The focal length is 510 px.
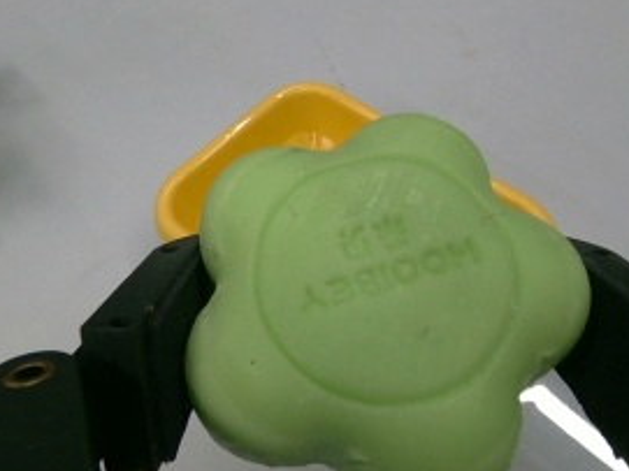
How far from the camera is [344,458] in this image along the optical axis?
6.5 centimetres

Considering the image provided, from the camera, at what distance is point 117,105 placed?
270mm

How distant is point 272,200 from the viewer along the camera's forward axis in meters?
0.074

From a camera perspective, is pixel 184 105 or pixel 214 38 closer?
pixel 184 105

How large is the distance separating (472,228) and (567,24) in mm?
260

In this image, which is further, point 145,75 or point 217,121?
point 145,75

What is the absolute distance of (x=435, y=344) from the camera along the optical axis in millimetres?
65

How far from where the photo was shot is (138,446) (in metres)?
0.069

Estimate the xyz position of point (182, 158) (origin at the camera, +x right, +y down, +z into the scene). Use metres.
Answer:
(-0.063, -0.037, 0.245)

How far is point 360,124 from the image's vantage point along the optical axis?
204 millimetres

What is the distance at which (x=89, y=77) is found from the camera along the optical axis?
28.5 cm

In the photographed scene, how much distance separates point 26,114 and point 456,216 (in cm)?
27.3

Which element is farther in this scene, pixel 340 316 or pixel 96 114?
pixel 96 114

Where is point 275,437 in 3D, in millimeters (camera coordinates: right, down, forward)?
(-5, 26, 65)

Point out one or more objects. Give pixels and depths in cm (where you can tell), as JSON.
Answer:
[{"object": "soap", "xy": [381, 309], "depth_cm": 6.6}, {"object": "yellow dish", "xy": [230, 158]}, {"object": "clear lid", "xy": [586, 465]}]

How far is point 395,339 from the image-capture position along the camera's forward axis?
0.065 metres

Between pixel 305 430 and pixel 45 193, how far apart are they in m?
0.222

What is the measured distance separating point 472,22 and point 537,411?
0.211m
